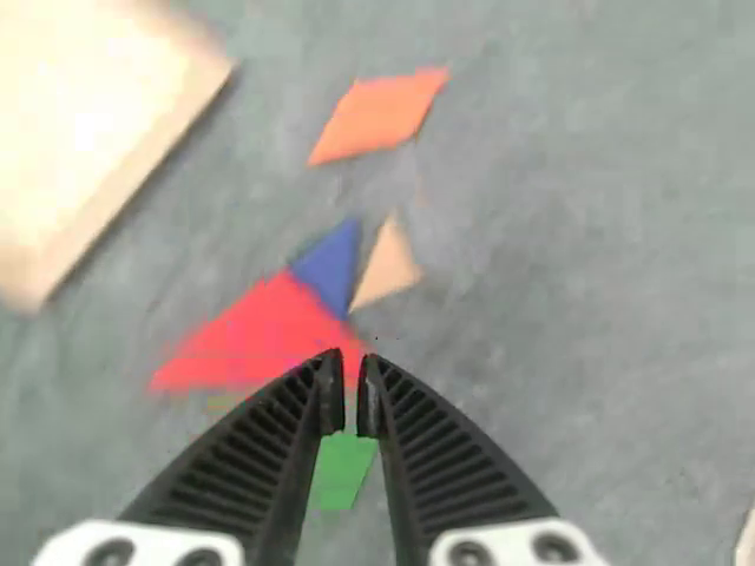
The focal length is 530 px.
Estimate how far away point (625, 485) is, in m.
0.30
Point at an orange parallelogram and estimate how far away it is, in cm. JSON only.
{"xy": [378, 112], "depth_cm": 23.0}
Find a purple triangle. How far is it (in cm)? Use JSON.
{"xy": [332, 263], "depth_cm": 22.7}
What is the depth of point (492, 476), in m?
0.09
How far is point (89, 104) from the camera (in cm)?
19.8
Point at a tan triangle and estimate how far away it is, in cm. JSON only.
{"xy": [388, 269], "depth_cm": 24.0}
